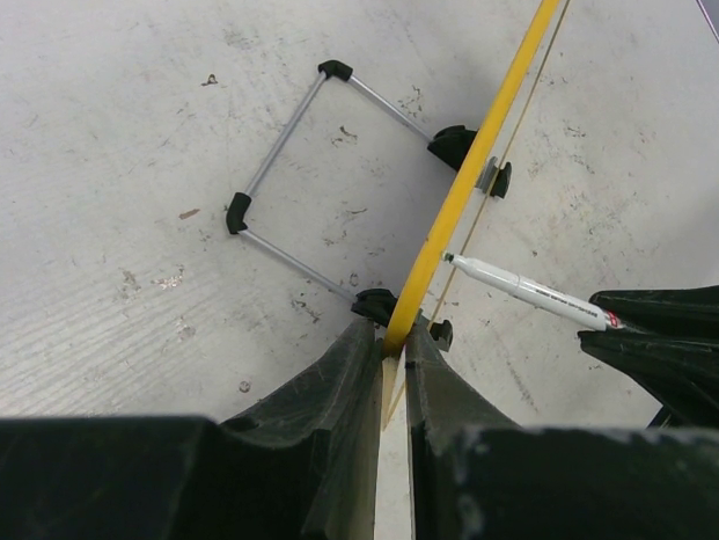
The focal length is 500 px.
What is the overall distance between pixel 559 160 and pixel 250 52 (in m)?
0.286

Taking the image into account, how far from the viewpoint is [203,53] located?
13.41 inches

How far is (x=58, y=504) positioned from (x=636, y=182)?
56.5cm

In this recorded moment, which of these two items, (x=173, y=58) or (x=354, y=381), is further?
(x=173, y=58)

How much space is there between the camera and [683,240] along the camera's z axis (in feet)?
1.672

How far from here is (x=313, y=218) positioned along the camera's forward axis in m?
0.347

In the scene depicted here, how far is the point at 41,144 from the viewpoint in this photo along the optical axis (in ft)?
0.962

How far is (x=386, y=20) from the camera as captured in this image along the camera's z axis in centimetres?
40.6

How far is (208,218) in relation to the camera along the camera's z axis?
0.320m

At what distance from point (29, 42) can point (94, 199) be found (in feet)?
0.317

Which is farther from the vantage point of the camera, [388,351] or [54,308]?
[54,308]

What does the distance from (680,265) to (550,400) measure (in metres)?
0.238

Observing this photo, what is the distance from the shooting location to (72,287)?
28.4 centimetres

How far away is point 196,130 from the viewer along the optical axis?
1.077ft

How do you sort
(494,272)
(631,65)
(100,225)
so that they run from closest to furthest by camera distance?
(494,272) → (100,225) → (631,65)

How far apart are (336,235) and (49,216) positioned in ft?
0.542

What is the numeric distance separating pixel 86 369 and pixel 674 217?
21.65 inches

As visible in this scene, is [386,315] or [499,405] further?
[499,405]

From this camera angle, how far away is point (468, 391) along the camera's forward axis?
88 mm

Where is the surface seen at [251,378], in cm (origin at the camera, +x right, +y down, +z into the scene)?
(-6.4, 6.6, 31.0)

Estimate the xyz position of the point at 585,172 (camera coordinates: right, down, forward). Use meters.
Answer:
(0.219, -0.095, 0.466)

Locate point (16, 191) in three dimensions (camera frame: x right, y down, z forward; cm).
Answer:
(-18.2, -4.2, 28.4)

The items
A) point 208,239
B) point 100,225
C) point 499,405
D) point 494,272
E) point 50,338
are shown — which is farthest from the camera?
point 499,405
